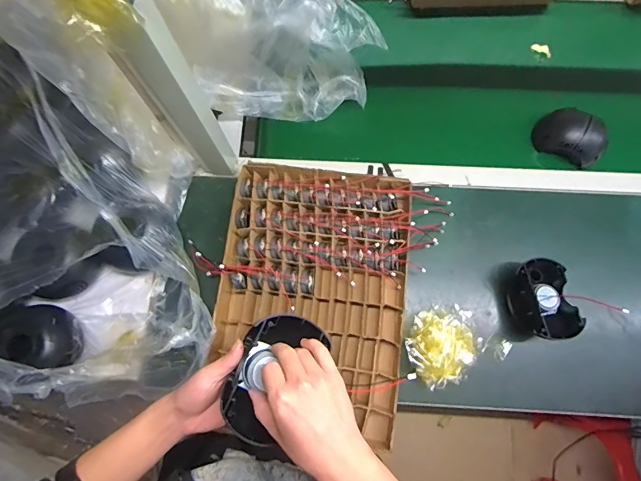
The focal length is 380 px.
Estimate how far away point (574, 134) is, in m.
0.69
